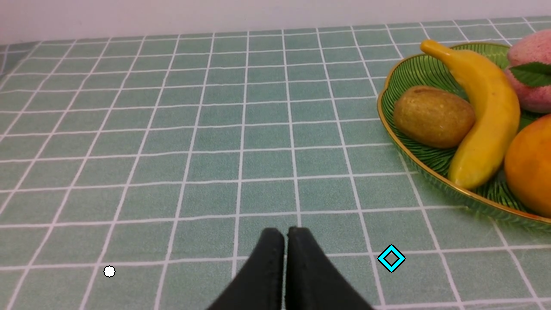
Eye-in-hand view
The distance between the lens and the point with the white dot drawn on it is 26.8 centimetres.
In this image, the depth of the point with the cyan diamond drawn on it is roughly 26.9 centimetres.
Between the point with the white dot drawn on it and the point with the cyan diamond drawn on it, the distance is 19.4 centimetres.
